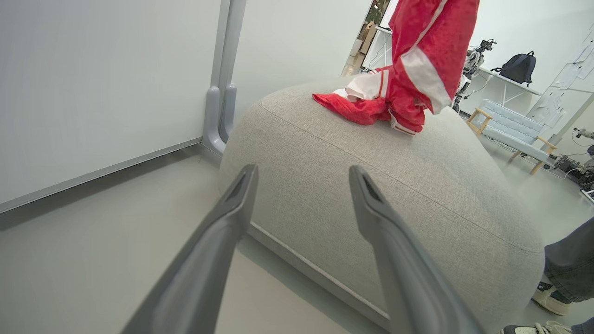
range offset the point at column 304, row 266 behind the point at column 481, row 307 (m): 0.13
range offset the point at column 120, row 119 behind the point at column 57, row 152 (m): 0.07
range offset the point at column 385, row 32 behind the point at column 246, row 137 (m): 3.14
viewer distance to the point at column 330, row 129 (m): 0.37
